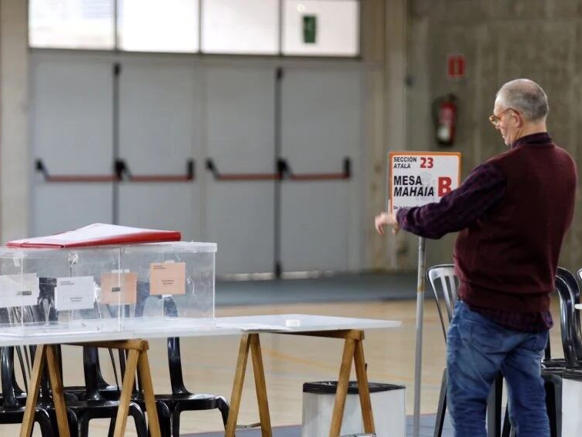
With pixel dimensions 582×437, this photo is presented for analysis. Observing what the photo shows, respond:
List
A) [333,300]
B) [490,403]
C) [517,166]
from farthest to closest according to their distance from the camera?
[333,300] > [490,403] > [517,166]

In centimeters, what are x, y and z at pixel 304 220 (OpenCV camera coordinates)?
(16, 3, 2564)

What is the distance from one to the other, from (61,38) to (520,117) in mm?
16166

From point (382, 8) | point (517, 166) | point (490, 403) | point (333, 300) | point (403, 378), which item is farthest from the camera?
point (382, 8)

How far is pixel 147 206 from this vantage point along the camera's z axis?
80.1 feet

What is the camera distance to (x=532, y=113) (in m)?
7.78

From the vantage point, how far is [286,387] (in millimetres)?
13687

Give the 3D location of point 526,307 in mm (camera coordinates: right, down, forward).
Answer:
(831, 315, 7763)

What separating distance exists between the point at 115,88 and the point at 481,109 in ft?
14.2

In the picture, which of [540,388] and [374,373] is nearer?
[540,388]

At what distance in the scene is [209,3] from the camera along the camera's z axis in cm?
2439

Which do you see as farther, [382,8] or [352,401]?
[382,8]

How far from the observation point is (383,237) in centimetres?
2656

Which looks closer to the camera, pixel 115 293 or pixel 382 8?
pixel 115 293

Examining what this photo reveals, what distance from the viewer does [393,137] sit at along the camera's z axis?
2629 centimetres

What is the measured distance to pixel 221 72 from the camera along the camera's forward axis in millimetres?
24662

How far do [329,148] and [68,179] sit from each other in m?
3.52

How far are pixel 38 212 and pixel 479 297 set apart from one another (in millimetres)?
16216

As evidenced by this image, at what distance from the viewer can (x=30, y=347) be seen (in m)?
9.86

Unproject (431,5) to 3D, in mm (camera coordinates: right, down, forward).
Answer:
(1662, -2513, 25997)

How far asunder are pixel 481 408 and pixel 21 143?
52.3 ft

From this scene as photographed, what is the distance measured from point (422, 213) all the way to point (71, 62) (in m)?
16.0

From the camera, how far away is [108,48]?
2386 cm
